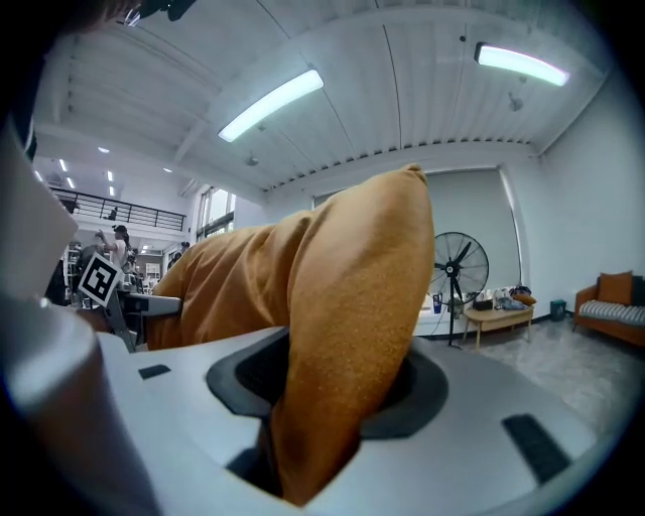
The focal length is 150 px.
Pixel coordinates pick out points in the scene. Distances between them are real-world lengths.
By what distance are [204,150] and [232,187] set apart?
877 mm

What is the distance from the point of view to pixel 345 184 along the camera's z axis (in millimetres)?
2652

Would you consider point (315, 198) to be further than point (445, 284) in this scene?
Yes

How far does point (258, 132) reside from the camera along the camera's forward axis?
1.58 metres

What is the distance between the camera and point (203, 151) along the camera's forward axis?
1.64 m

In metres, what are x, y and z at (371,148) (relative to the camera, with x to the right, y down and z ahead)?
(0.707, -1.690, 2.047)

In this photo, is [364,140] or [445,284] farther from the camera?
[364,140]

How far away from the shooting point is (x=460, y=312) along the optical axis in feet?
5.29

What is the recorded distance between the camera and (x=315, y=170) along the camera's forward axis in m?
2.61

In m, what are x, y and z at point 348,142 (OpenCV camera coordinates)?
(0.323, -1.678, 1.928)

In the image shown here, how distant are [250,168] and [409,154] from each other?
2.68 metres

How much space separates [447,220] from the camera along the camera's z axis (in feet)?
6.38

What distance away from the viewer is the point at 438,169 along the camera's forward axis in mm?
1941

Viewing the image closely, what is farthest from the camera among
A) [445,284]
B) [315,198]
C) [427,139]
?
[315,198]

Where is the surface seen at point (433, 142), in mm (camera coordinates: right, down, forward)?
(1680, -1777, 1746)

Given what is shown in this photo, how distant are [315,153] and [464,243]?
7.723 feet

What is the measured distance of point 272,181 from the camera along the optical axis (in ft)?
9.31

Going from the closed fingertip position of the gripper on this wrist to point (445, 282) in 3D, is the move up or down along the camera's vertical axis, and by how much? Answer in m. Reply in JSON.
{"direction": "down", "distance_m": 0.244}

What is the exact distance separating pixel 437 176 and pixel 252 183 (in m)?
3.48

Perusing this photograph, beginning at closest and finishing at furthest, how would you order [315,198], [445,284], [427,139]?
[445,284]
[427,139]
[315,198]

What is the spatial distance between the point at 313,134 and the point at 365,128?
699mm

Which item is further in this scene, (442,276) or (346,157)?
(346,157)

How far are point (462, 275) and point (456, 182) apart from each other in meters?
1.66

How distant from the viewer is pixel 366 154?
2.20 m

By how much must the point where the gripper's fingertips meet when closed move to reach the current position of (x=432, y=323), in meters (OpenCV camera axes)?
(1.536, 0.908, 1.712)

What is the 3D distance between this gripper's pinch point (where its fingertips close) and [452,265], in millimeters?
1829

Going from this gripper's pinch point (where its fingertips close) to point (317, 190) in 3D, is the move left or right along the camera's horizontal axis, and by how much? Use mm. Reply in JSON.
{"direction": "left", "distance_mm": 157}
